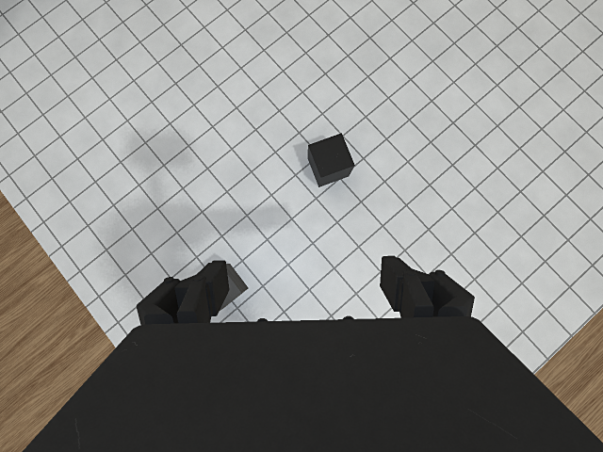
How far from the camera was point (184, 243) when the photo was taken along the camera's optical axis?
34.2 cm

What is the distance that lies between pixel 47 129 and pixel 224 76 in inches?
10.04

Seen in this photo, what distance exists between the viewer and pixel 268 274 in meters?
0.336

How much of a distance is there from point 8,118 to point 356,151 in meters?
0.484

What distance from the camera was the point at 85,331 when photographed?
927mm

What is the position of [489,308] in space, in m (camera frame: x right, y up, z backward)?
(0.236, -0.104, -0.329)

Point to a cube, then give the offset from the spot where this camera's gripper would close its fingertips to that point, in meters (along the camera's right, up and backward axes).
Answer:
(330, 159), offset (0.032, 0.108, -0.147)

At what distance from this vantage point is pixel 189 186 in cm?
35.0

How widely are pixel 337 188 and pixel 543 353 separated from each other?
0.325 m

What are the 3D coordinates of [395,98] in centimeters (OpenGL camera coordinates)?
(13.0, 17.7, -36.2)

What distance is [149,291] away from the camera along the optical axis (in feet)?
1.100

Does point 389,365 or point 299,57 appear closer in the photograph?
point 389,365

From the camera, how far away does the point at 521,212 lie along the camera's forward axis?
1.122 feet

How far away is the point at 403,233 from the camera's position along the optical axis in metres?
0.341

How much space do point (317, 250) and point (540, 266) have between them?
286mm

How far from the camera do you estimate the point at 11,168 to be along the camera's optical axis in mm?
356
